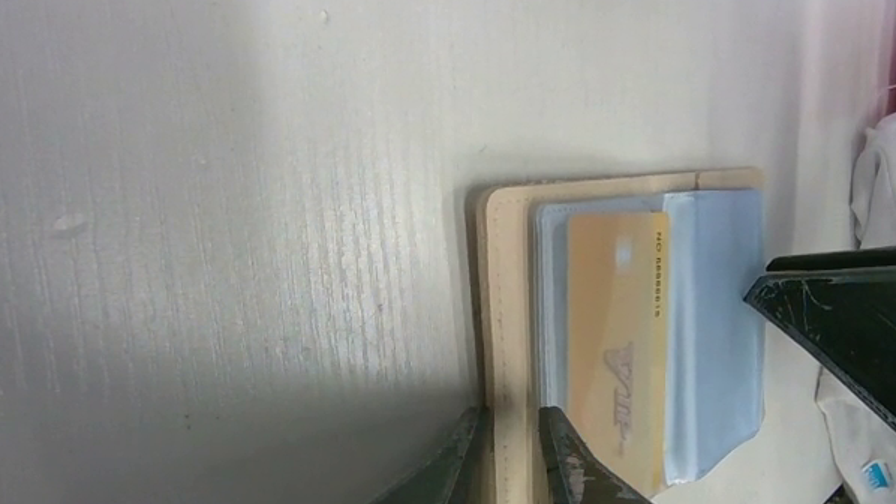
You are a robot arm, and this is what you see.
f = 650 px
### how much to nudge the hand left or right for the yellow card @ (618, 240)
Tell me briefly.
0.028 m to the right or so.

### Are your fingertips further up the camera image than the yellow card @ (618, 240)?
No.

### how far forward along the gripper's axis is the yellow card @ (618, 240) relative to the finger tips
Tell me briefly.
Approximately 0.048 m.

